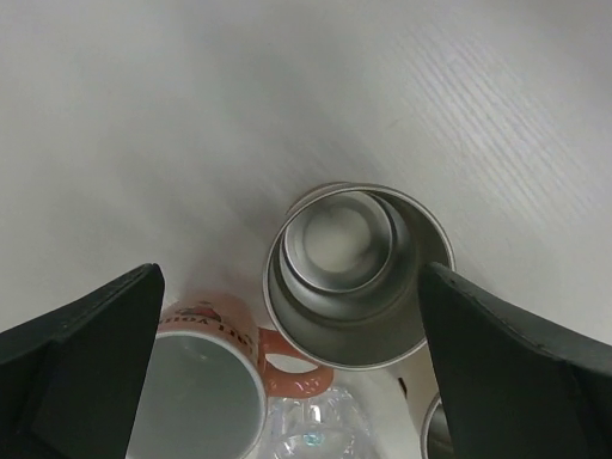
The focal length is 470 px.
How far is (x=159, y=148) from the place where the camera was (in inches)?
10.05

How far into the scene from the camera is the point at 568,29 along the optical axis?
0.824ft

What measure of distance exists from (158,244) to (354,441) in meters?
0.17

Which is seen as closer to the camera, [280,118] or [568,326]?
[280,118]

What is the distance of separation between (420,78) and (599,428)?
0.720ft

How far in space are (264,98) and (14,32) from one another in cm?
14.1

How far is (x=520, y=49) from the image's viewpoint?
0.827 ft

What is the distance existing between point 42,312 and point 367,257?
0.19m

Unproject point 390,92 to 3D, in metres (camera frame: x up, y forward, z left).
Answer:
(0.075, 0.254, -0.046)

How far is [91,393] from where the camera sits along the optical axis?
3.82 inches

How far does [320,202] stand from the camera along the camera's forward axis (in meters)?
0.26

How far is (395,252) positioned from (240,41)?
0.469 feet

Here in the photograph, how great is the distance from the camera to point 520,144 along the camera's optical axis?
0.26 meters

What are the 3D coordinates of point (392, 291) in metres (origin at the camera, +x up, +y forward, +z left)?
(-0.032, 0.251, -0.046)

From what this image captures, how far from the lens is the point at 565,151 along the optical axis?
0.26 m

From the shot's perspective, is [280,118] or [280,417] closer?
[280,118]

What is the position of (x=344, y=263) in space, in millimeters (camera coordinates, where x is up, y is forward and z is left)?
(-19, 269, -22)

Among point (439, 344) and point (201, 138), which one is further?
point (201, 138)

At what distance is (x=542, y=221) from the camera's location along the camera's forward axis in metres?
0.27

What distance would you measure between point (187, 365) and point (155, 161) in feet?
0.36

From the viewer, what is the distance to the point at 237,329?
20.5 cm

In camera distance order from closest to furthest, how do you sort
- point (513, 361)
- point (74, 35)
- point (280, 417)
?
point (513, 361)
point (74, 35)
point (280, 417)

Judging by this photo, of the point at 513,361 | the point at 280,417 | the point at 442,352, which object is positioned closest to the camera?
the point at 513,361
